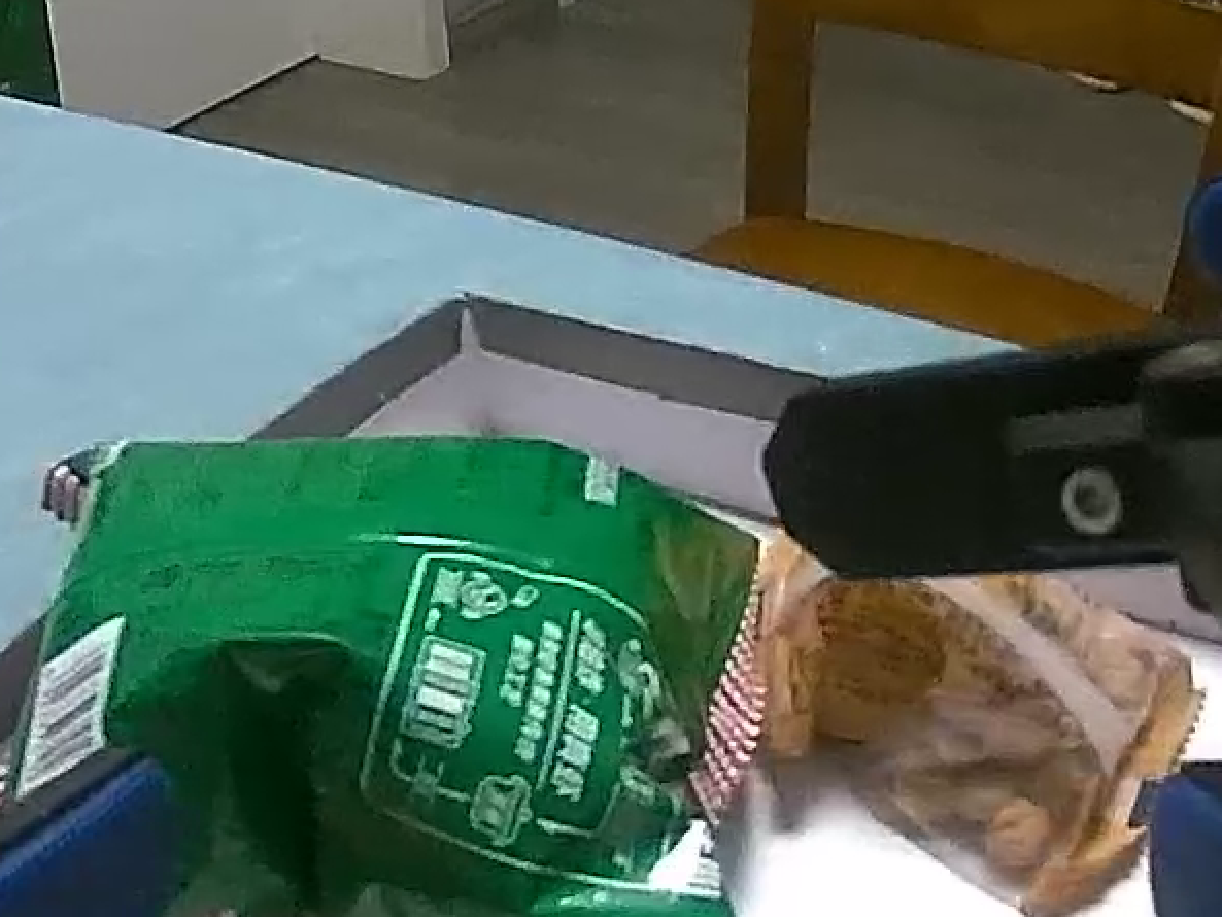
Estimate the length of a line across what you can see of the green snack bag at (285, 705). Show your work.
True size ≈ 9.1 cm
Edges: (42, 659), (733, 790)
Size in the image = √((733 − 42)² + (790 − 659)²) = 703 px
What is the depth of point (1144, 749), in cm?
22.4
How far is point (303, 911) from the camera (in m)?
0.178
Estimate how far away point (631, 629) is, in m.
0.186
